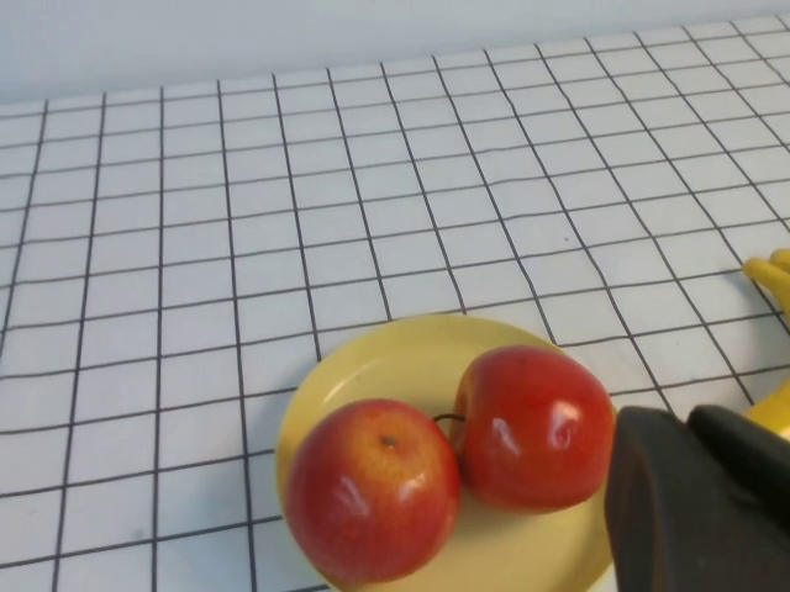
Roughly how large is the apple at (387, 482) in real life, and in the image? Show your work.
True size ≈ 8.0 cm
Edges: (298, 542), (448, 442)
Apparent size = √((448 - 298)² + (542 - 442)²) = 180 px
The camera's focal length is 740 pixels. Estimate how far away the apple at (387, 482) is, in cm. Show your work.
Distance = focal length × true size / apparent size = 740 × 8.0 / 180 = 32.9 cm
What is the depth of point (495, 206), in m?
0.544
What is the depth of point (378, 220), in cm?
54.0
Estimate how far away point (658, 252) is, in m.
0.507
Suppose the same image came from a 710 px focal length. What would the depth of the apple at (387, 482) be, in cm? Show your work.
Distance = focal length × true size / apparent size = 710 × 8.0 / 180 = 31.6 cm
